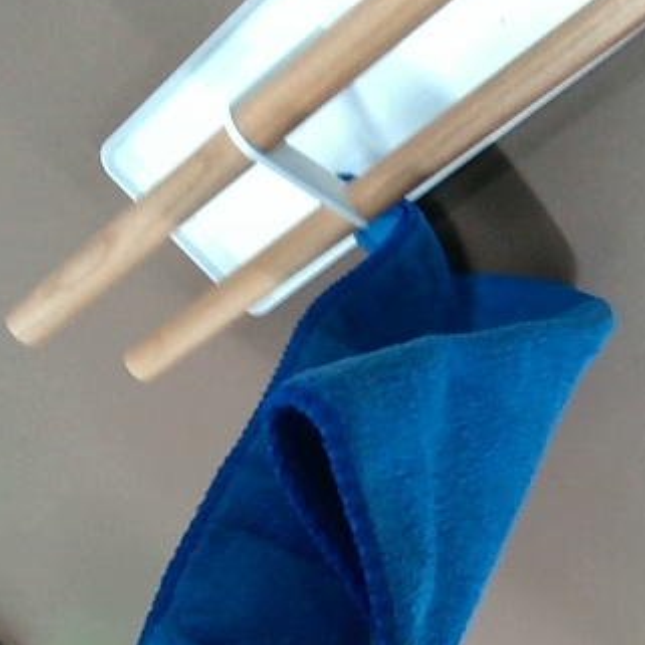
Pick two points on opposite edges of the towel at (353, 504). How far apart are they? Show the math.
Actual size: about 6.8 cm
Edge pixels: (236, 445), (489, 573)
Size in pixels = sqrt((489 - 236)^2 + (573 - 445)^2) = 284 px
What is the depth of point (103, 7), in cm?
33.0
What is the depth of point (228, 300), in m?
0.295
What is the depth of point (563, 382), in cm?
24.3
